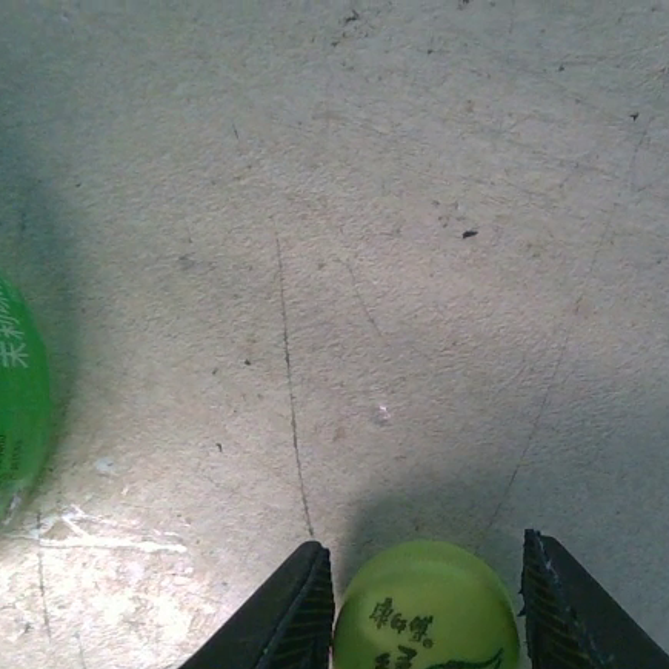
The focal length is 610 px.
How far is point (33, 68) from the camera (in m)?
0.108
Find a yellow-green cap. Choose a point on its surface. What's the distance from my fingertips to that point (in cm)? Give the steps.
Where the fingertips would meet: pixel (427, 570), depth: about 9.6 cm
Yellow-green cap: pixel (428, 646), depth: about 8.9 cm
Forward = object depth - fingertip depth = 8.9 - 9.6 = -0.7 cm
Right of the fingertips: about 0.0 cm
Down from the fingertips: about 0.9 cm
Total distance = sqrt(forward^2 + right^2 + down^2) = sqrt((-0.7)^2 + 0.0^2 + 0.9^2) = 1.1 cm
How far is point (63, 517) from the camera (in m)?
0.105
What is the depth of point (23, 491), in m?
0.100
